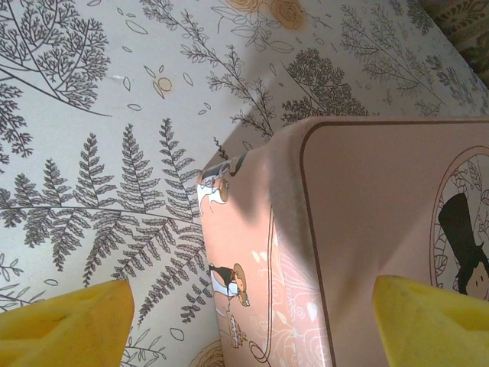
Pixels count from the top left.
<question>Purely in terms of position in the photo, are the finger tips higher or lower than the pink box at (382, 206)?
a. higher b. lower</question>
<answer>b</answer>
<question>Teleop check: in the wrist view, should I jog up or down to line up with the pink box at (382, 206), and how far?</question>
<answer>up: 0.018 m</answer>
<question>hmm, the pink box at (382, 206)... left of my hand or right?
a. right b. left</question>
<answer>a</answer>
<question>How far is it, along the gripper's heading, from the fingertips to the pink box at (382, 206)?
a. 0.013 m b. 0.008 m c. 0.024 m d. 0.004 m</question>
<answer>c</answer>
